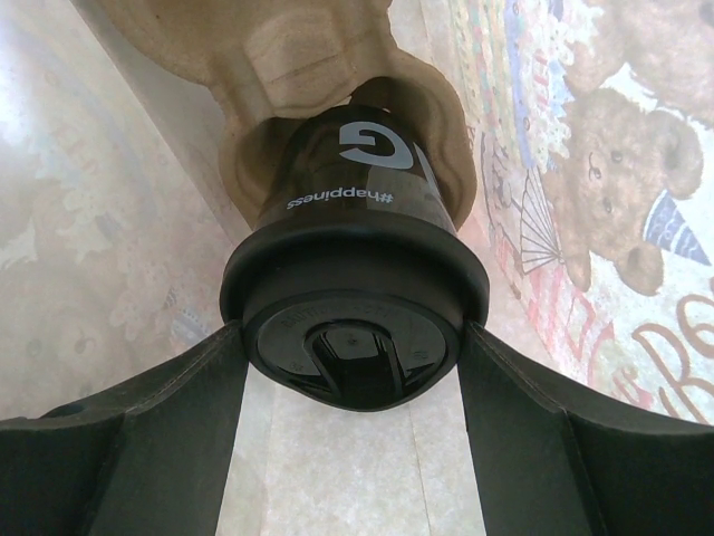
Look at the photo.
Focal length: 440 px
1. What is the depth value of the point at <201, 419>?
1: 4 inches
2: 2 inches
1: 4 inches
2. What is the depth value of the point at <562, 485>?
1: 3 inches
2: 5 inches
1: 3 inches
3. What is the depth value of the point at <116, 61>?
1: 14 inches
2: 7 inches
2: 7 inches
